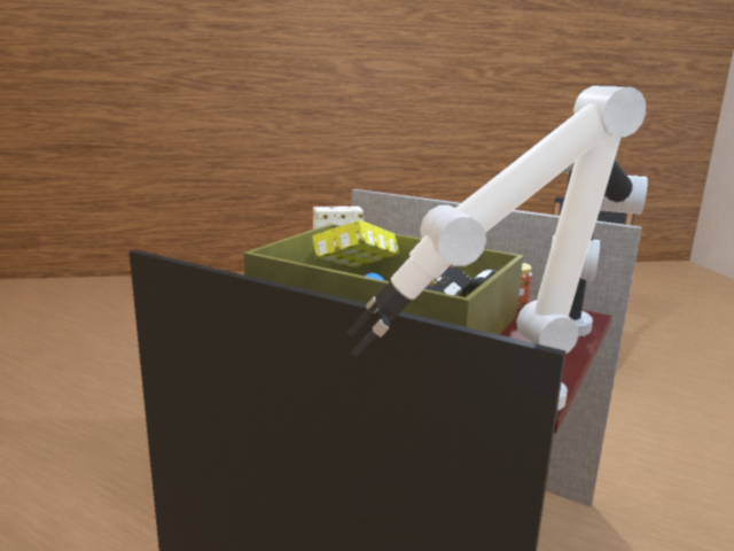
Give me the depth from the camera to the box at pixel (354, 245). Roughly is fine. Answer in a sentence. Relative to the camera, the box at pixel (354, 245) sits at a depth of 1.5 metres.
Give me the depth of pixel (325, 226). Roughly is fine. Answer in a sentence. Relative to the camera, pixel (325, 226) sits at a depth of 1.8 metres.
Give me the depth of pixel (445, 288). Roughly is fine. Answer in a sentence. Relative to the camera, pixel (445, 288) sits at a depth of 1.4 metres.
